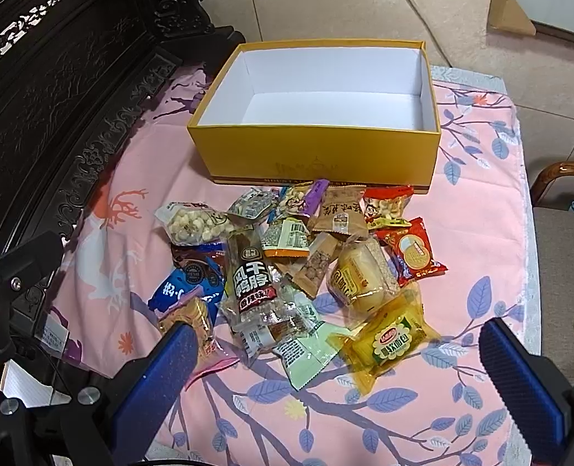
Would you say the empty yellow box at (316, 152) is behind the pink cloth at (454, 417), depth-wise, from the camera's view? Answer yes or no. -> Yes
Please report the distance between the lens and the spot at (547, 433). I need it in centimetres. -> 5.3
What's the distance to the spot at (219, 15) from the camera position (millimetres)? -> 634
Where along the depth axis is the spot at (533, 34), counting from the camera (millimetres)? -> 406
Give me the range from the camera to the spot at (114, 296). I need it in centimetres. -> 46.3
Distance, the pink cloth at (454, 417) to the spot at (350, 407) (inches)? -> 4.6
